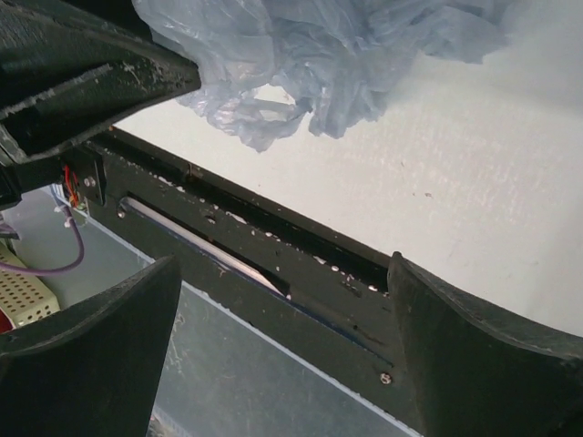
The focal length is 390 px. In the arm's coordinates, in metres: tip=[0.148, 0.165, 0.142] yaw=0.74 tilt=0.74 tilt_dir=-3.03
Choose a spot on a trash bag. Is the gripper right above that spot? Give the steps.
Trash bag: at (357, 45)
Where the gripper would land: (411, 166)
Gap right in the picture ≈ -0.034 m
Gap up in the picture ≈ 0.069 m
Picture right, in the arm's axes = (cos(yaw), sin(yaw)) = (cos(0.74), sin(0.74)) = (0.738, 0.674)
Picture up, in the arm's axes = (-sin(yaw), cos(yaw)) = (-0.674, 0.738)
Move = gap right × picture right + gap up × picture up = -0.034 × (0.738, 0.674) + 0.069 × (-0.674, 0.738) = (-0.072, 0.028) m
New position = tip + move = (0.148, 0.165) + (-0.072, 0.028) = (0.076, 0.193) m
Length of the move = √((-0.072)² + 0.028²) = 0.077 m
Lined up (within 0.02 m)? 0.077 ≥ 0.02, so no
